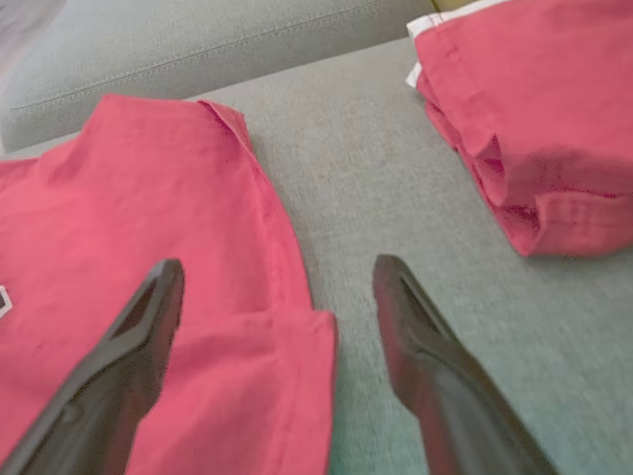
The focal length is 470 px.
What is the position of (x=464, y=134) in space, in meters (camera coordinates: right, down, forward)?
(0.062, -0.044, 0.205)

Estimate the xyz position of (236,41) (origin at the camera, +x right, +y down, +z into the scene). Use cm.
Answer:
(-8.9, -21.7, 51.3)

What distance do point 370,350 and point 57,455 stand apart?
0.364 feet

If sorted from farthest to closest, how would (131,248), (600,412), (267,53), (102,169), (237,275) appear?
(267,53)
(102,169)
(131,248)
(237,275)
(600,412)

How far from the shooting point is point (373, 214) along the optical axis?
20.3cm

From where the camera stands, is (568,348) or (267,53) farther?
(267,53)

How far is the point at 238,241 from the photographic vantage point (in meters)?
0.19

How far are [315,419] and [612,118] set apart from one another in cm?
13.7

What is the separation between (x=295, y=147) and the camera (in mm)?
250

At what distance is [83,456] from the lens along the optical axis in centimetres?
6.2

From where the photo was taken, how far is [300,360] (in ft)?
0.48

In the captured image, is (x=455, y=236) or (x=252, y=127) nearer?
(x=455, y=236)

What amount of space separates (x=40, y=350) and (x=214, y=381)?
0.07 meters

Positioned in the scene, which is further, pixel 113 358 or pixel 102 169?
pixel 102 169

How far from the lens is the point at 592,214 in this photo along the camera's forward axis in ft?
0.53

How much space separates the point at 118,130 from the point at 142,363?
7.55 inches

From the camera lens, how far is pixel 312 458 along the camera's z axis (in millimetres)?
126

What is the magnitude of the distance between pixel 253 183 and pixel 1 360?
12.4 cm

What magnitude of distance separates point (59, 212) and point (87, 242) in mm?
42

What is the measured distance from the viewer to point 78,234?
0.22 m

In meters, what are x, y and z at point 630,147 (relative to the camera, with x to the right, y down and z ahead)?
(0.098, -0.028, 0.155)

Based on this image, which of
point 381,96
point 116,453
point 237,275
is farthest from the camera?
point 381,96

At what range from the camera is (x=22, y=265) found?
0.21 meters
